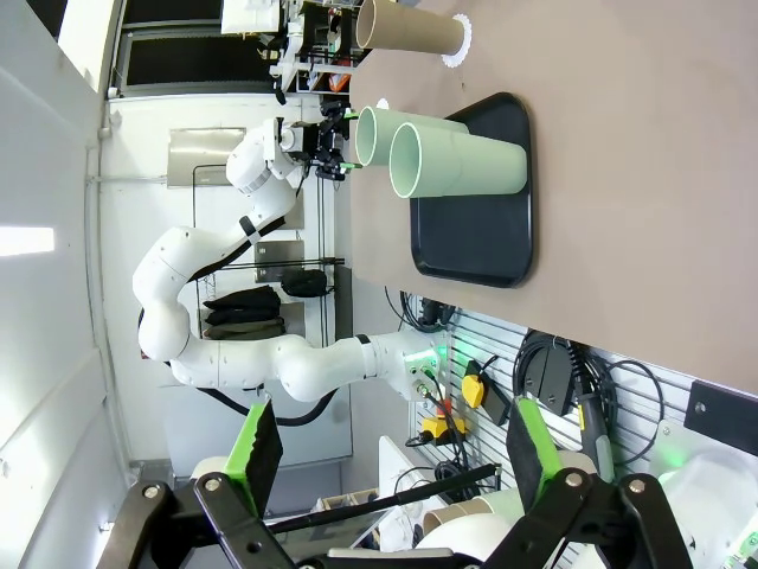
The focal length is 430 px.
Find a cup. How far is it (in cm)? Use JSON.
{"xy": [435, 162], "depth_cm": 44.5}
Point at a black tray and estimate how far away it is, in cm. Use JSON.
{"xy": [475, 240], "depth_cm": 63.6}
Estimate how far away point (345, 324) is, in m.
4.488
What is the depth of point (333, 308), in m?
4.504
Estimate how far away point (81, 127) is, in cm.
307.1
